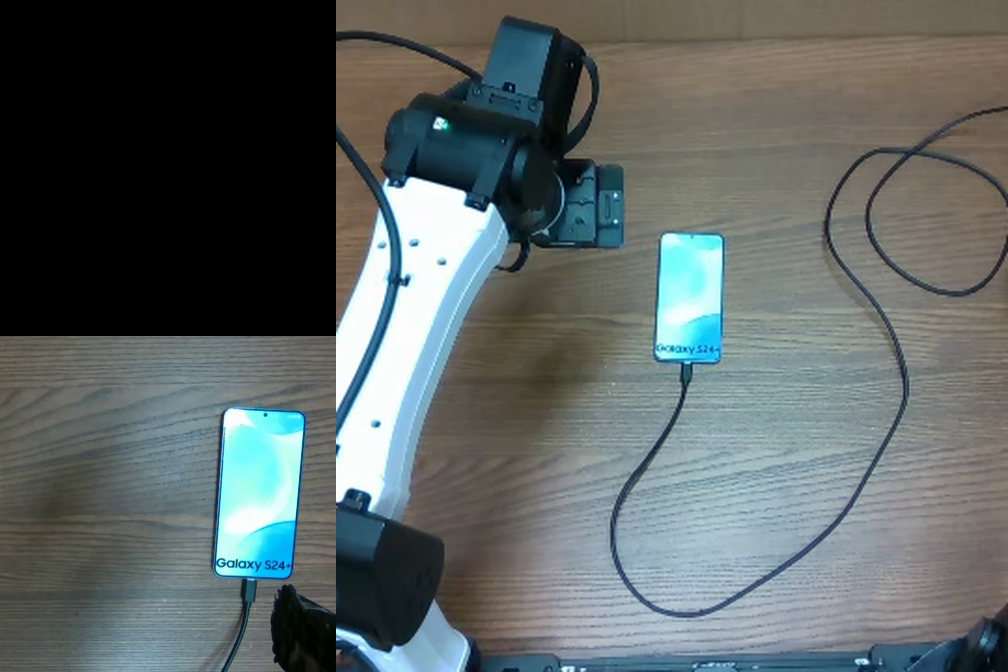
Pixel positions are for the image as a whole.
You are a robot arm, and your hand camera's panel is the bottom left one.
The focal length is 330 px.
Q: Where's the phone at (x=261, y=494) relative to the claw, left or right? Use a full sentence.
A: The lateral correction needed for the phone at (x=261, y=494) is to the right.
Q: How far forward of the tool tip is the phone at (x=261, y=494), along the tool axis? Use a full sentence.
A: Along where the gripper points, the separation between its tips and the phone at (x=261, y=494) is 19.9cm.
